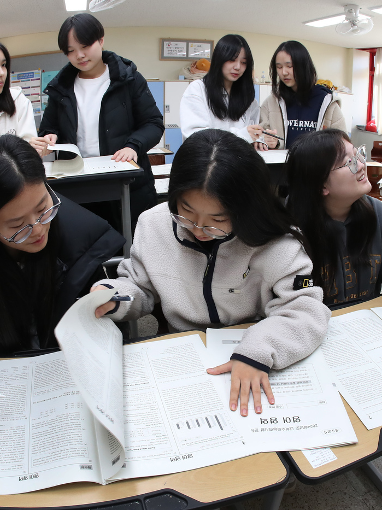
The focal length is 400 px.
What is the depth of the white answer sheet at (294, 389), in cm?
87.5
